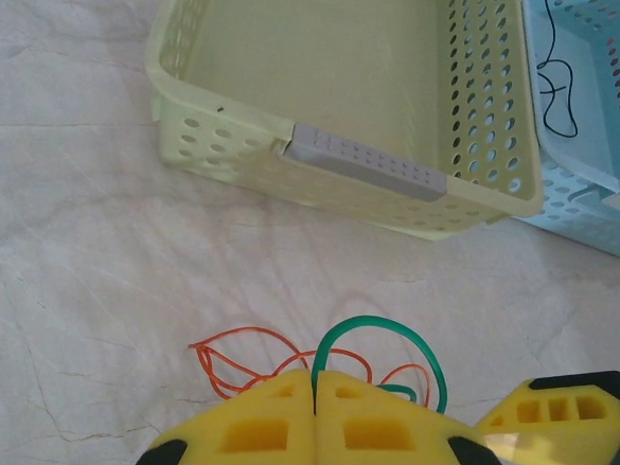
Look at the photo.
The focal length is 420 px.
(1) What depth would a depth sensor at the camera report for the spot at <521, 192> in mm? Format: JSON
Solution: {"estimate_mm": 231}
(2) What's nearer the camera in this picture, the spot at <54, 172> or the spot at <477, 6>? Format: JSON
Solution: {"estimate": "spot at <54, 172>"}
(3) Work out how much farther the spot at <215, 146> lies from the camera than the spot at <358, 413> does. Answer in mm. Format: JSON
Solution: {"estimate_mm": 135}
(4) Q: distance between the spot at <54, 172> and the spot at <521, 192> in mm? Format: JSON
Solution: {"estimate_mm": 251}
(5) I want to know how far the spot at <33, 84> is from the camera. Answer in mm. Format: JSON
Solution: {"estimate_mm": 226}
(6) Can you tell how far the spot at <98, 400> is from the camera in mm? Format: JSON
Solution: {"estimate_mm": 188}
